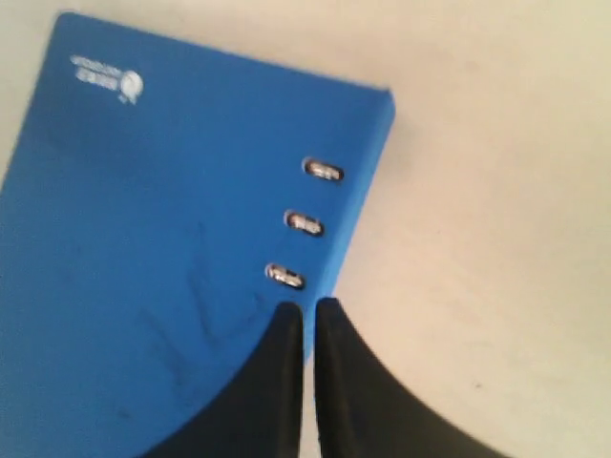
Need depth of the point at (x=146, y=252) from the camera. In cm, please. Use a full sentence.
The camera is separated from the point at (x=146, y=252) by 17.4 cm.
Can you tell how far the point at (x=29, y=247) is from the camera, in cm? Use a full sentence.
The camera sees the point at (x=29, y=247) at a depth of 19.0 cm.
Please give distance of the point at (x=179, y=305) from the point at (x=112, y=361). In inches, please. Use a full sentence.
The direct distance between the point at (x=179, y=305) and the point at (x=112, y=361) works out to 1.3 in.
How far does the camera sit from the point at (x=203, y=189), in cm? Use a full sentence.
Along the camera's viewing axis, the point at (x=203, y=189) is 16.9 cm out.
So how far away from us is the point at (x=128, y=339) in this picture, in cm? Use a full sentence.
The point at (x=128, y=339) sits 17.3 cm from the camera.
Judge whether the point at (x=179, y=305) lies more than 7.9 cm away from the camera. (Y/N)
Y.
